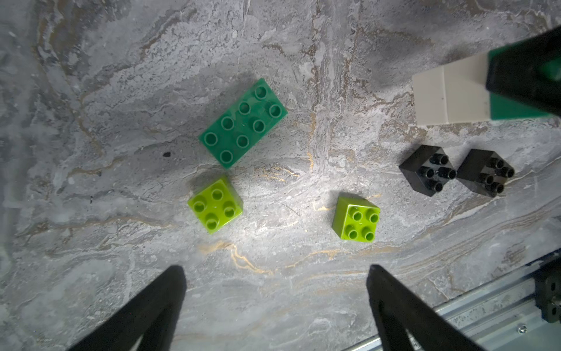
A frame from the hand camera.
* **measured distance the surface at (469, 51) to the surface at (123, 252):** 34.4 centimeters
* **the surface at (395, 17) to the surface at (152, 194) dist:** 24.1 centimeters
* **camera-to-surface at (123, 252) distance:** 16.6 centimeters
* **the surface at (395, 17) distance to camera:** 16.3 centimeters
